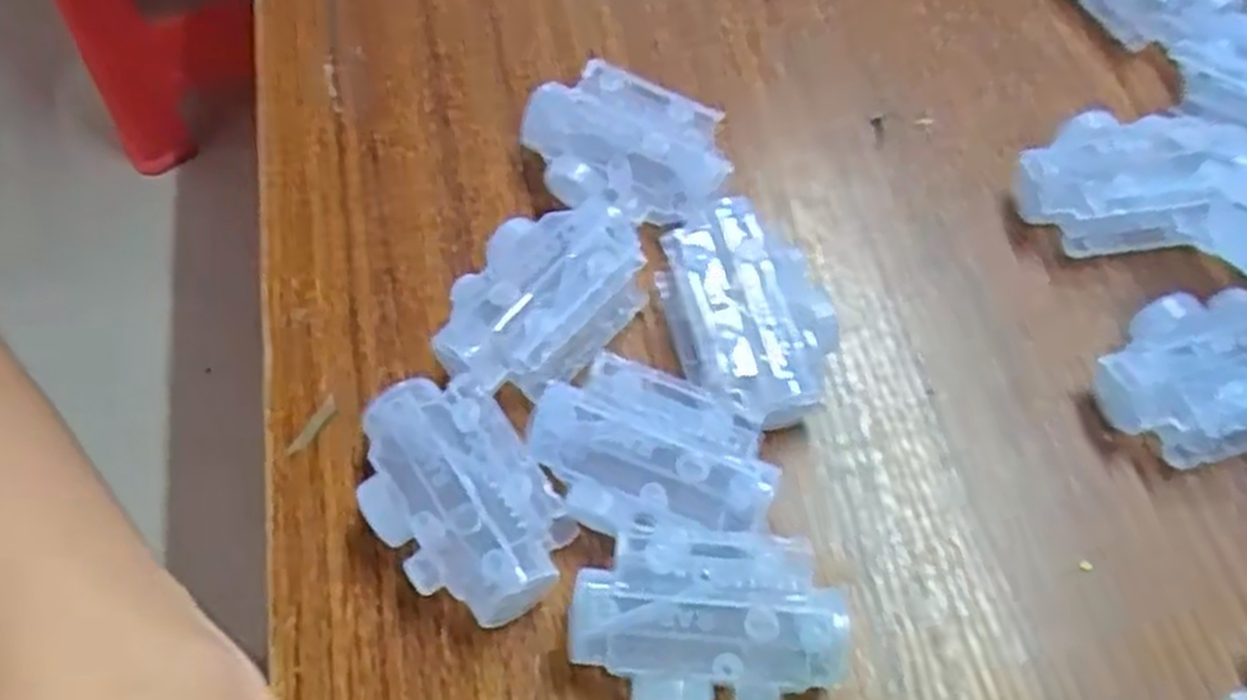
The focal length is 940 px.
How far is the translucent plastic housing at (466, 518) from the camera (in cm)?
26.2
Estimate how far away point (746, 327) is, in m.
0.271
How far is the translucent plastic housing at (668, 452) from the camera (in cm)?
26.7
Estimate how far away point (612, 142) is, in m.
0.300
